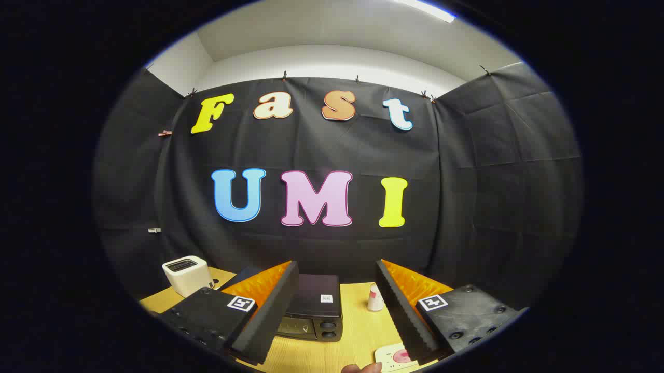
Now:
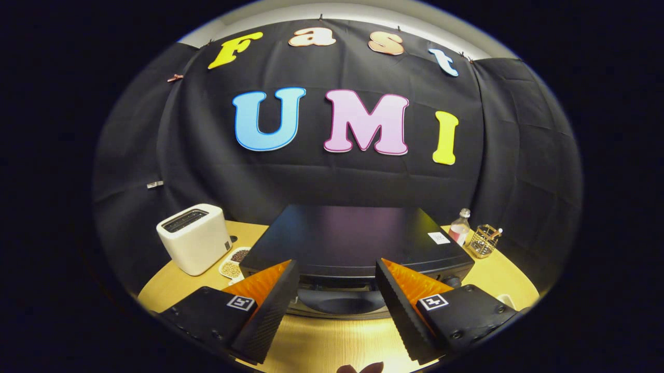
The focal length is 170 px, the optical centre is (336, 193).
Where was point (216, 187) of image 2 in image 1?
[202, 244]
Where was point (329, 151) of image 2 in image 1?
[286, 225]
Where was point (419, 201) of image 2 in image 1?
[369, 261]
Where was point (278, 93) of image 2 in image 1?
[244, 173]
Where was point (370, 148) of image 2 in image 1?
[318, 222]
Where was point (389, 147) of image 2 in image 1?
[335, 220]
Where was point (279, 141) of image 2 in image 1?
[247, 215]
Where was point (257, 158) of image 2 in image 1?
[232, 225]
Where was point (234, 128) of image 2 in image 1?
[213, 199]
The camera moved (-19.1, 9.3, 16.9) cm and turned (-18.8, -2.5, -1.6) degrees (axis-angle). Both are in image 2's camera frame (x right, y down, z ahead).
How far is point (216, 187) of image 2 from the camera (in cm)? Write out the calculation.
In image 1: (202, 244)
Lens distortion: too large to triangulate
Depth by eye ≈ 66.5 cm
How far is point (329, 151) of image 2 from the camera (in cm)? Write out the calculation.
In image 1: (286, 225)
Lens distortion: too large to triangulate
Depth by eye ≈ 65.6 cm
